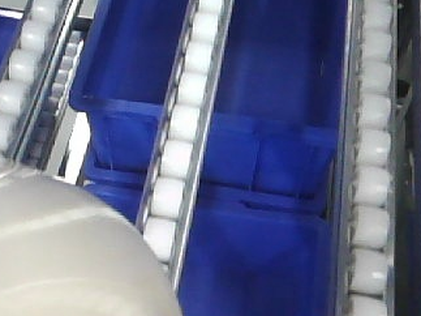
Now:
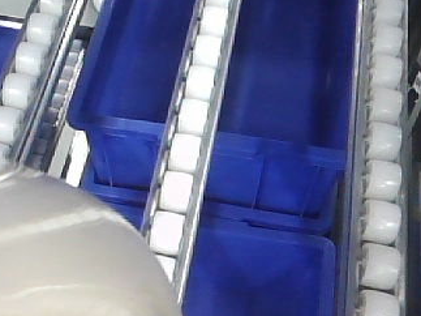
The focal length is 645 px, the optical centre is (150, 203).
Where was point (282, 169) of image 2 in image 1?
[277, 150]
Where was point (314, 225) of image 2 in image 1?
[310, 205]
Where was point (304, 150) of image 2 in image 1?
[299, 131]
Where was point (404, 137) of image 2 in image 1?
[393, 108]
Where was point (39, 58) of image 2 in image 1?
[44, 35]
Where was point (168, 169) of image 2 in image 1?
[169, 139]
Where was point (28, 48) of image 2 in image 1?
[33, 26]
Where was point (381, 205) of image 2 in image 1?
[371, 172]
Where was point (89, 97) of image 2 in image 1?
[90, 79]
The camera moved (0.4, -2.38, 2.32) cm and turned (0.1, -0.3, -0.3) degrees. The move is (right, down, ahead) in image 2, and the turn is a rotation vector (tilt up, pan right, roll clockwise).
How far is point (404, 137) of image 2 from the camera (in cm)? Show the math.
In image 1: (393, 108)
Lens distortion: small
With the camera's turn undone = (393, 108) rotated by (-0.1, 0.3, 0.3) degrees = (397, 110)
Disparity in y = 110 - 137 = -27 px
Pixels from centre = 110 - 203 = -93 px
Depth = (focal length * move down - pixels from centre * move ahead) / disparity = (645 * (-2.38) - (-93) * 2.32) / (-27) = (-1535.1 - (-215.76)) / (-27) = -1319.34 / (-27) = 48.9 cm
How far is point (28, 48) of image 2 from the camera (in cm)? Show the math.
In image 1: (33, 26)
Lens distortion: small
With the camera's turn undone = (33, 26) rotated by (-0.1, 0.3, 0.3) degrees = (37, 27)
Disparity in y = 27 - 48 = -21 px
Pixels from centre = 27 - 203 = -176 px
Depth = (focal length * move down - pixels from centre * move ahead) / disparity = (645 * (-2.38) - (-176) * 2.32) / (-21) = (-1535.1 - (-408.32)) / (-21) = -1126.78 / (-21) = 53.7 cm
